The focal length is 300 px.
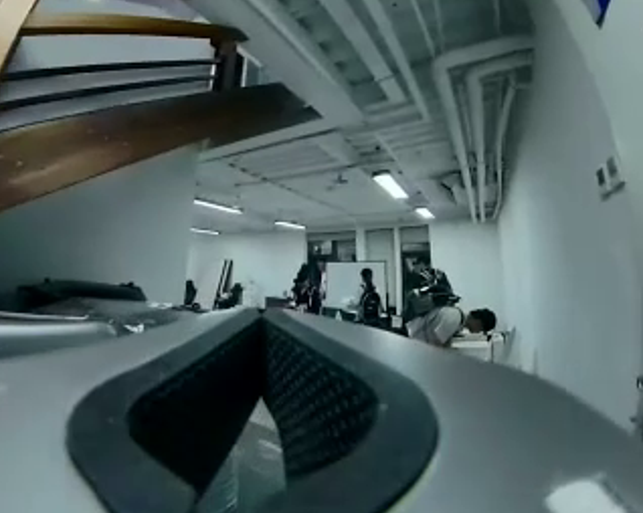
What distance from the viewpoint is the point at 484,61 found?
4.037ft

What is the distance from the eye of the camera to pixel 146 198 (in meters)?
2.02

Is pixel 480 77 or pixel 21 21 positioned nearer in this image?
pixel 21 21

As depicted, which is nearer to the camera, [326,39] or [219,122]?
[219,122]

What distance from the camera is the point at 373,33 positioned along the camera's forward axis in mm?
1186

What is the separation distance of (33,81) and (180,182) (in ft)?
4.55

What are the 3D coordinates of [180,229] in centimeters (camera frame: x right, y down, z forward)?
(-116.8, -18.7, 238.3)

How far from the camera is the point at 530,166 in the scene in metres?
1.86

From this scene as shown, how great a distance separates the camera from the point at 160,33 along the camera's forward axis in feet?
2.34

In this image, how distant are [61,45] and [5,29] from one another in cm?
167.5

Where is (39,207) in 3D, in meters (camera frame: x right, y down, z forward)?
(-1.607, -0.175, 1.294)

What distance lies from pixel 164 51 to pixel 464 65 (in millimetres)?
2363

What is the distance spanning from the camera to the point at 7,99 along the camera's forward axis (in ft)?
3.36

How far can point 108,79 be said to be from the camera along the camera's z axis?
1587mm

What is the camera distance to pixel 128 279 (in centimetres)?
194.5

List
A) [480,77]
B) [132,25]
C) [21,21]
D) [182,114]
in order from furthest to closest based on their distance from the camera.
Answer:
[480,77] → [182,114] → [132,25] → [21,21]

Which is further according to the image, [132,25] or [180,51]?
[180,51]

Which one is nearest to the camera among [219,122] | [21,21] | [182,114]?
[21,21]

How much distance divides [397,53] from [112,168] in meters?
1.29

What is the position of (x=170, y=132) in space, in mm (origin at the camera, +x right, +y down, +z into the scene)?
(-505, -400, 872)

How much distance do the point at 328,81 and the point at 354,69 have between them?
36.9 centimetres

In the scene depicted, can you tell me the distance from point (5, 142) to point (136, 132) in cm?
38.8

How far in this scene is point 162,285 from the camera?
2.24m
